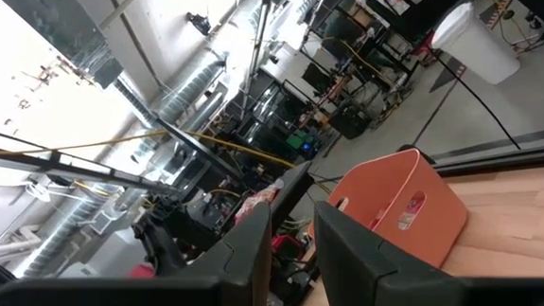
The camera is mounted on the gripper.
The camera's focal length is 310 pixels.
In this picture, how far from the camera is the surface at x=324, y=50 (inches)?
193.6 in.
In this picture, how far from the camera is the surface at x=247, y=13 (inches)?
193.1 in.
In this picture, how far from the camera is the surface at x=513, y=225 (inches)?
14.9 in.
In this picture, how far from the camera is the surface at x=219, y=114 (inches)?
205.1 in.
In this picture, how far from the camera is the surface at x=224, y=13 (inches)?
191.9 in.
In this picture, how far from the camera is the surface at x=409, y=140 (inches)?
130.9 in.
